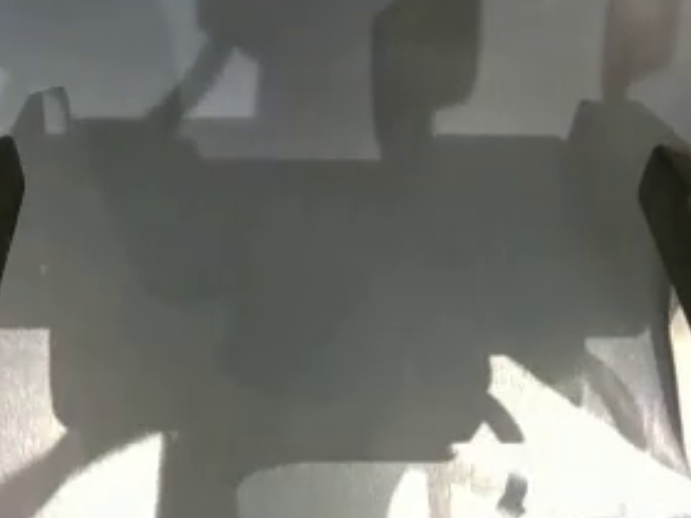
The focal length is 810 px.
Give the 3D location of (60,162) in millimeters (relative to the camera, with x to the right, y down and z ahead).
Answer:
(-52, -18, 145)

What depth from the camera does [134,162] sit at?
0.479 feet

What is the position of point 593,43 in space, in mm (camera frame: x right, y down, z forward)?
(44, -39, 150)

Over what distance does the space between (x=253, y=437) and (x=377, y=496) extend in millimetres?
26

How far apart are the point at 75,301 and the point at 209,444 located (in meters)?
0.037

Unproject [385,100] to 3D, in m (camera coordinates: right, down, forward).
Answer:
(0.007, -0.029, 0.149)

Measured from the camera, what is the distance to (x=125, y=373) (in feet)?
0.496

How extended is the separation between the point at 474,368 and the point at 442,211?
0.099 feet

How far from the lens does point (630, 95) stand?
0.152 m

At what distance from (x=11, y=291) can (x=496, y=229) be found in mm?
91

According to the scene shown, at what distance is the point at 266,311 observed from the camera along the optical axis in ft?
0.499

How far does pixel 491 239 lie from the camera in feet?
0.506

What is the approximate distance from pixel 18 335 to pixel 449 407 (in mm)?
82

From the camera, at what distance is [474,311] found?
156 millimetres

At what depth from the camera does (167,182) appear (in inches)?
5.79

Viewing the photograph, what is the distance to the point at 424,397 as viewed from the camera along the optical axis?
6.19 inches

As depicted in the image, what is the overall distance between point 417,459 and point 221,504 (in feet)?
0.125

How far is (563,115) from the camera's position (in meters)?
0.152
